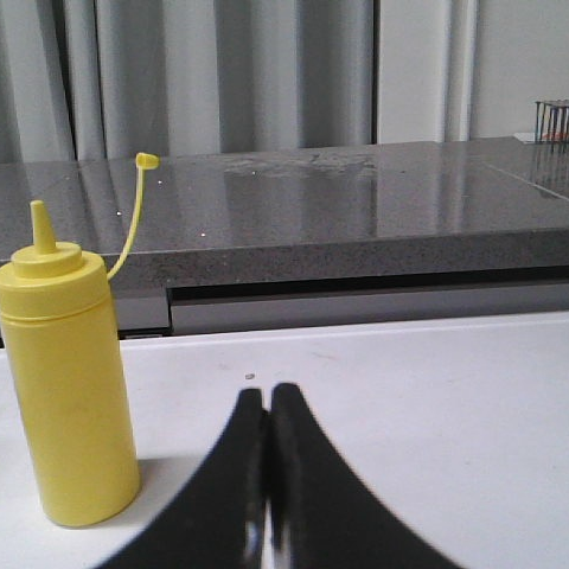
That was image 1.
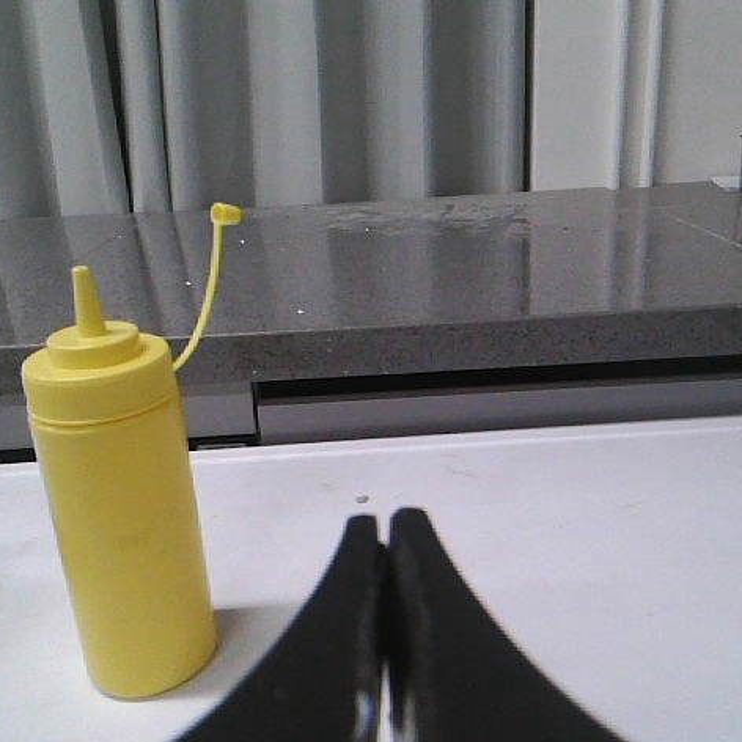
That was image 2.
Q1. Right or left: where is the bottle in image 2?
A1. left

